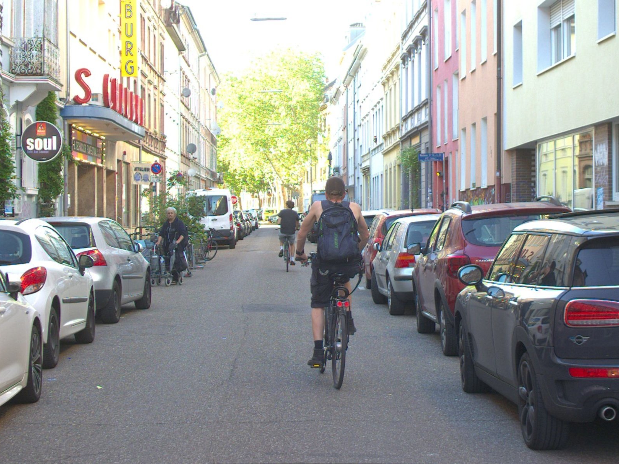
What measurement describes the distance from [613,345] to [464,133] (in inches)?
1371

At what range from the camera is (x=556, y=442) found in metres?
8.17

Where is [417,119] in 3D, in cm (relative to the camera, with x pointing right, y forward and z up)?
(473, 5797, 490)

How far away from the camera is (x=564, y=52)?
27507 millimetres

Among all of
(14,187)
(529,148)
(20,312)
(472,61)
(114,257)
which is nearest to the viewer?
(20,312)

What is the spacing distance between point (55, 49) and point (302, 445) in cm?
2400

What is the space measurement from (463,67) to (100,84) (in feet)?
38.5

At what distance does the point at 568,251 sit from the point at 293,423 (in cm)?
238

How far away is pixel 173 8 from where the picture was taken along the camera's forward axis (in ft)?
232

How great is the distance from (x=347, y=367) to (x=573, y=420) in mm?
3536

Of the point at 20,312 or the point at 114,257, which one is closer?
the point at 20,312

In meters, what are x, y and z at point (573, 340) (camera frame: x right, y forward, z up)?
(1.57, 7.89, -0.64)

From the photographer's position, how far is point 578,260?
318 inches

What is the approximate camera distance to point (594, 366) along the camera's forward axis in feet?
25.5

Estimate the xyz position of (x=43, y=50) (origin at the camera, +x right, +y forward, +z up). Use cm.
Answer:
(-625, 3112, 423)

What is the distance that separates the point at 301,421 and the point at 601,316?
264 cm

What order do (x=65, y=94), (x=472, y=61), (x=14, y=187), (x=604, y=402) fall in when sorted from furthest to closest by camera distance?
(x=472, y=61), (x=65, y=94), (x=14, y=187), (x=604, y=402)

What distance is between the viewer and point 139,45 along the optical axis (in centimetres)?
5013

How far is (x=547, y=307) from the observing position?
8.19m

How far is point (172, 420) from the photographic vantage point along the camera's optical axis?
9579 mm

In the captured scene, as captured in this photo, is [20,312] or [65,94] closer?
[20,312]

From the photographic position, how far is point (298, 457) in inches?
321

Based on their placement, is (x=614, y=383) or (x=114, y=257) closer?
(x=614, y=383)
